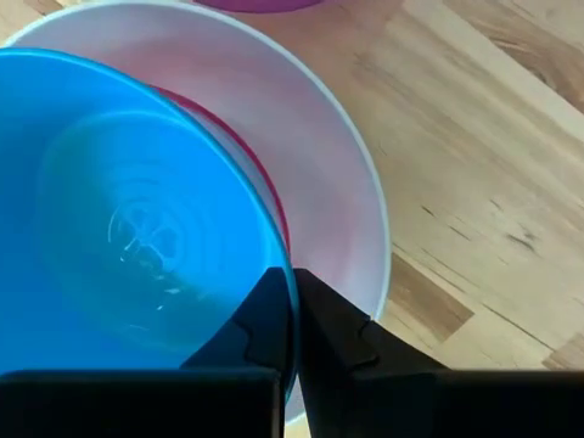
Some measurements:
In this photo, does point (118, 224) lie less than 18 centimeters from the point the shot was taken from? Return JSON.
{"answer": true}
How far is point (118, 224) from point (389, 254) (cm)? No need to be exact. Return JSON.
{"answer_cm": 12}
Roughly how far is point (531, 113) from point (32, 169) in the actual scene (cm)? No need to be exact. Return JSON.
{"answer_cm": 20}
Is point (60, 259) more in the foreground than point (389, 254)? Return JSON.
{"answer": true}
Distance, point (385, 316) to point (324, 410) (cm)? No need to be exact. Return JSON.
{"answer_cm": 14}
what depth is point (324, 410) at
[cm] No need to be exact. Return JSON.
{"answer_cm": 8}
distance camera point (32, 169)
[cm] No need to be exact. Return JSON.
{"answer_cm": 13}
